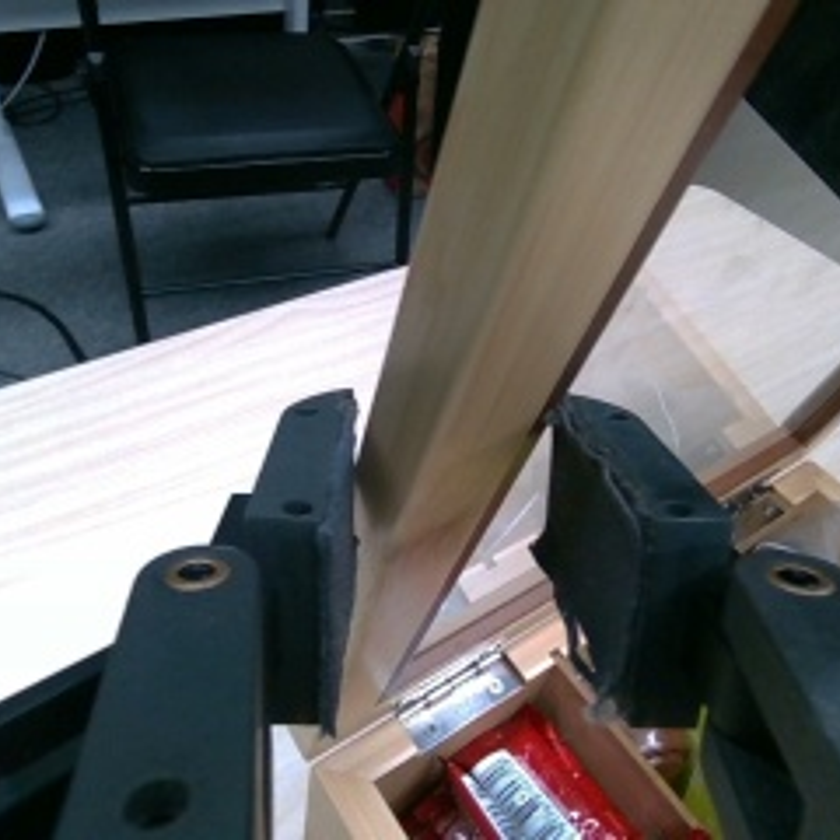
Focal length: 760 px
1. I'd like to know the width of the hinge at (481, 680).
I'd say 1.5cm.
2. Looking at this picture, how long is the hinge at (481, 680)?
Around 3.7cm long.
